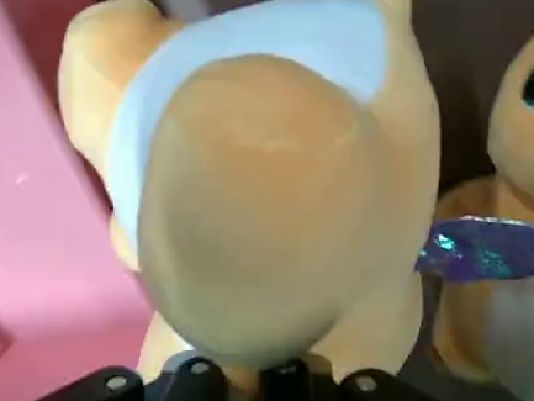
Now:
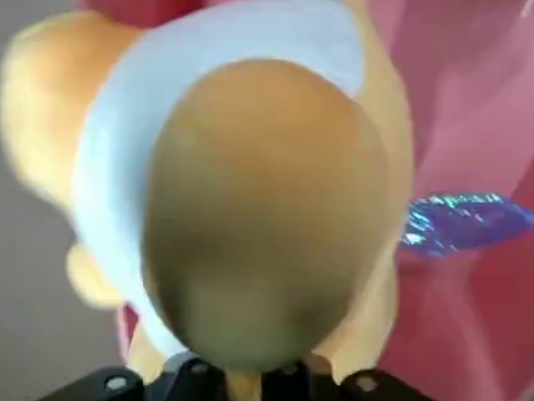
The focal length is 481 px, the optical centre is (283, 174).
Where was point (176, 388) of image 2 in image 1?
on the gripper
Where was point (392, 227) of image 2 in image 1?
moved
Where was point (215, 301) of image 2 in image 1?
moved
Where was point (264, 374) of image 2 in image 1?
on the gripper
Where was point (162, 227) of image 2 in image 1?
moved
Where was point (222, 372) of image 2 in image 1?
on the gripper
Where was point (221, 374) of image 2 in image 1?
on the gripper
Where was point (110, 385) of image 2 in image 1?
on the gripper
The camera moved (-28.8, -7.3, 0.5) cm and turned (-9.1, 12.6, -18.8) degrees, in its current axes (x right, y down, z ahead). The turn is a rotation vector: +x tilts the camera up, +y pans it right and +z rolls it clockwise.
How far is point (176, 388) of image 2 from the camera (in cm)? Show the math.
Match in image 1: it moves with the camera, so can't triangulate
Depth by eye ≈ 10.1 cm
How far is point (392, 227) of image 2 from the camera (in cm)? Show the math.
Match in image 1: it moved, so can't triangulate
Depth by eye ≈ 13.3 cm
